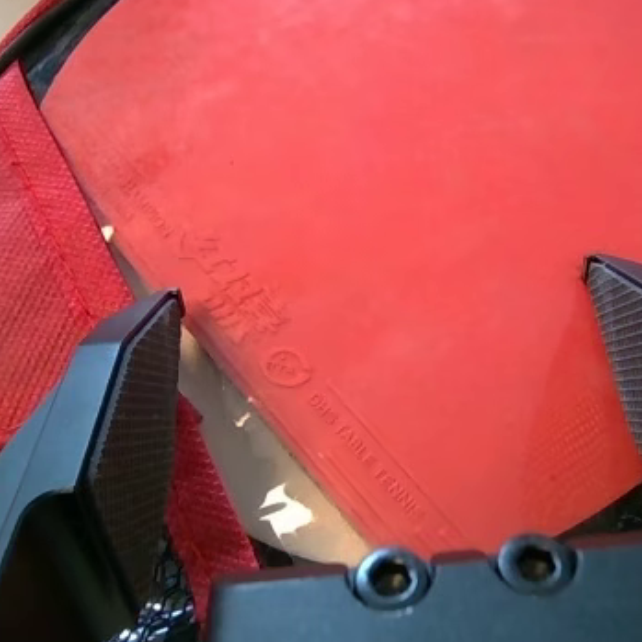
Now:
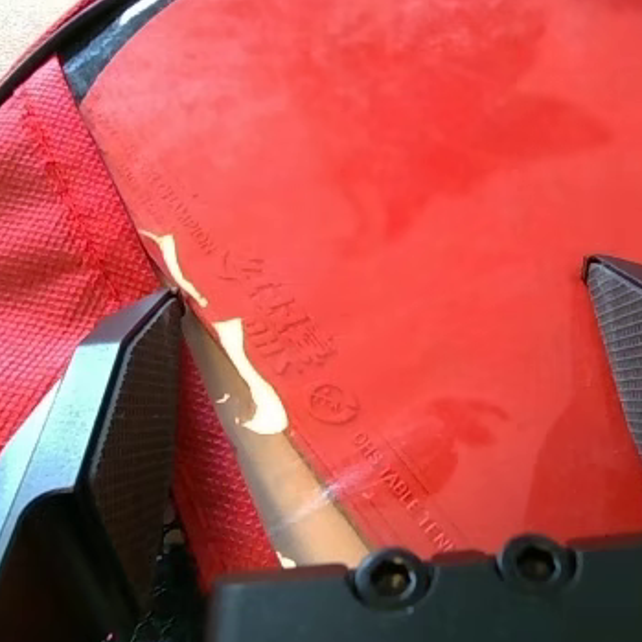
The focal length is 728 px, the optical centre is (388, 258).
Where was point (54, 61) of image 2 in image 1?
[15, 69]
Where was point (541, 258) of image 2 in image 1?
[489, 215]
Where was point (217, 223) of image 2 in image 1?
[173, 207]
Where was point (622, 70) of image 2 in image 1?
[567, 23]
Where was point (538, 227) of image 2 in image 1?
[485, 185]
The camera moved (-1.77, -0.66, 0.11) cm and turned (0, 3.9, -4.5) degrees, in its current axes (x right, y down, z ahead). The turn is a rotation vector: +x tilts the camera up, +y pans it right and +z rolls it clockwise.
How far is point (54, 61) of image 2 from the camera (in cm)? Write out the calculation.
In image 1: (15, 69)
Lens distortion: small
Corrected for the turn = (15, 69) rotated by (0, -3.9, 4.5) degrees = (-33, 30)
Parallax in x = -33 − 54 = -87 px
Pixels from centre = -33 − 388 = -421 px
Depth = (focal length × move right − pixels from centre × move ahead) / parallax = (728 × (-1.77) − (-421) × 0.11) / (-87) = (-1288.56 − (-46.31)) / (-87) = -1242.25 / (-87) = 14.3 cm
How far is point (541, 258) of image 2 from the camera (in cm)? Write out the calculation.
In image 1: (489, 215)
Lens distortion: small
Corrected for the turn = (489, 215) rotated by (0, -3.9, 4.5) degrees = (442, 221)
Parallax in x = 442 − 541 = -99 px
Pixels from centre = 442 − 388 = 54 px
Depth = (focal length × move right − pixels from centre × move ahead) / parallax = (728 × (-1.77) − 54 × 0.11) / (-99) = (-1288.56 − 5.94) / (-99) = -1294.5 / (-99) = 13.1 cm
